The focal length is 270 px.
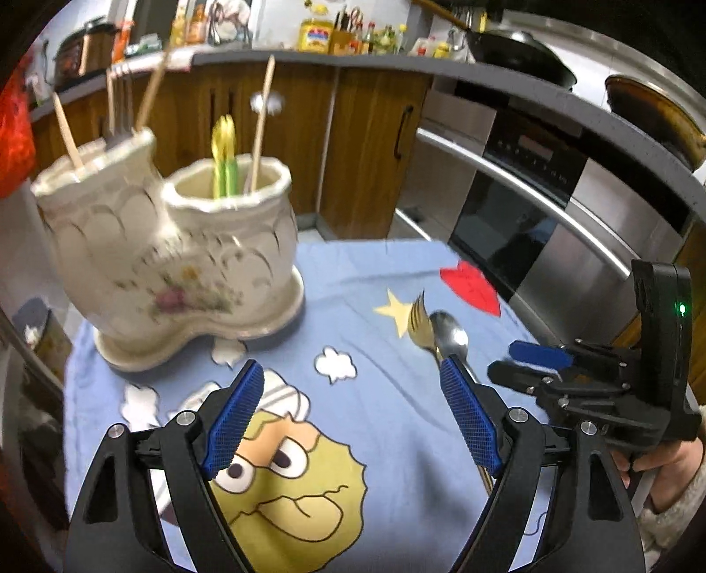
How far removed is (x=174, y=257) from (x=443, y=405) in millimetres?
207

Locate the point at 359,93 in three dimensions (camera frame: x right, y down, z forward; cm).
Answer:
(2.0, -62.2, 69.1)

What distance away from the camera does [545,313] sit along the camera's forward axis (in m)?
0.402

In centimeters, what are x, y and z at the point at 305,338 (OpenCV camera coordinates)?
(-3.8, 3.8, 21.3)

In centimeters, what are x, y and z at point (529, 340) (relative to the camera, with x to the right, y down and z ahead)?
(19.4, 5.5, 25.1)

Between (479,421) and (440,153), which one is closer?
(479,421)

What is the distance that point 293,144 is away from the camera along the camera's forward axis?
0.898 m

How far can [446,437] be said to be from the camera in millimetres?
168

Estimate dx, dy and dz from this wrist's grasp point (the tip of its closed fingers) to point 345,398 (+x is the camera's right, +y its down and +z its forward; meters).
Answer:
(-0.006, 0.042, 0.052)

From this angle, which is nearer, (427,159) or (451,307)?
(451,307)

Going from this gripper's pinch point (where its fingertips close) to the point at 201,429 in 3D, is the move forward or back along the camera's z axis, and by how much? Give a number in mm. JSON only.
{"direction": "back", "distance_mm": 64}

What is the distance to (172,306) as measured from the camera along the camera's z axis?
0.465ft

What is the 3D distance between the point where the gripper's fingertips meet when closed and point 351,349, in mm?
83

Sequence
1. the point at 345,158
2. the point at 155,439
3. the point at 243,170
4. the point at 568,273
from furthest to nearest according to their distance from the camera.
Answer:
the point at 345,158
the point at 568,273
the point at 243,170
the point at 155,439

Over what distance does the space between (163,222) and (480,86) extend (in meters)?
0.625

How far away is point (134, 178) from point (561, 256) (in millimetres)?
523

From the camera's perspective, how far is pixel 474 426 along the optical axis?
0.255 ft

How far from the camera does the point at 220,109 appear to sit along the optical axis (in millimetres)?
666

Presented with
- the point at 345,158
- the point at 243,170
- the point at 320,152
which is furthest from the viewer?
the point at 320,152

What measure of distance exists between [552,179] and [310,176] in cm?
91.4

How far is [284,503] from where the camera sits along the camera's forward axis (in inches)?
4.77

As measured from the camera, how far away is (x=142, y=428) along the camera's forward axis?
126 millimetres

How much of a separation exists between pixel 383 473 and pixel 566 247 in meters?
0.426

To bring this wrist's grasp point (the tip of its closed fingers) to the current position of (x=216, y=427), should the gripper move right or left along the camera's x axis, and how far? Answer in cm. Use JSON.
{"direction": "left", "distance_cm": 4.2}

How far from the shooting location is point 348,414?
0.174 metres

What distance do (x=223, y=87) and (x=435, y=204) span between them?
760mm

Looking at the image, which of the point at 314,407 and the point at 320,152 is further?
the point at 320,152
